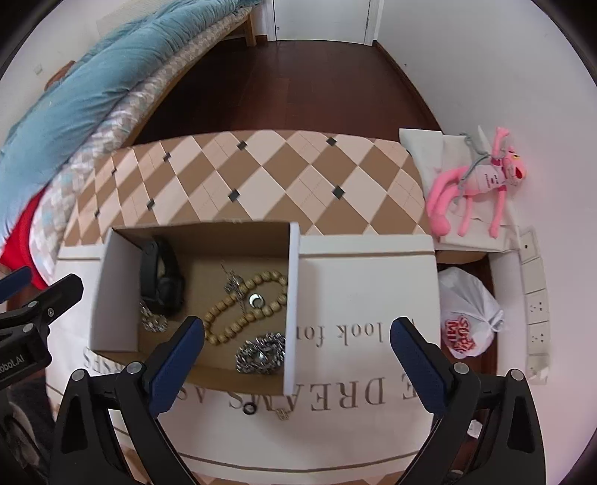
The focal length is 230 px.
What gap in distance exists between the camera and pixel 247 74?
1132mm

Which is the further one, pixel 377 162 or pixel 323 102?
pixel 323 102

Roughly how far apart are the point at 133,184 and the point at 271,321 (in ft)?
0.95

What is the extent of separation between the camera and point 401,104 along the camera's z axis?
3.333 feet

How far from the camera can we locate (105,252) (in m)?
0.16

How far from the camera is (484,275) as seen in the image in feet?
1.98

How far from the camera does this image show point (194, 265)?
0.746 ft

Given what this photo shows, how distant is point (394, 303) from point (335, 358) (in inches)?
3.16

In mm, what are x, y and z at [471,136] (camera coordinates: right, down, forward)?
(623, -419, 561)

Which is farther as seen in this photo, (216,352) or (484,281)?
(484,281)

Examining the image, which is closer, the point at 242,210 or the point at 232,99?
the point at 242,210

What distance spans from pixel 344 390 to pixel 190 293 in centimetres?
18.0

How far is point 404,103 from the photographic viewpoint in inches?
40.30

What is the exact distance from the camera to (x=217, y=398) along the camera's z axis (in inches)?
7.20

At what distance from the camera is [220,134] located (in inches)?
11.67

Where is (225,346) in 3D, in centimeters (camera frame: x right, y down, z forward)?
(-6.8, 8.8, 20.0)

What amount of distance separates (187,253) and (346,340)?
7.14 inches

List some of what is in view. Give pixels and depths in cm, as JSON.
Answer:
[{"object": "box", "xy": [292, 299], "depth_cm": 14.6}]
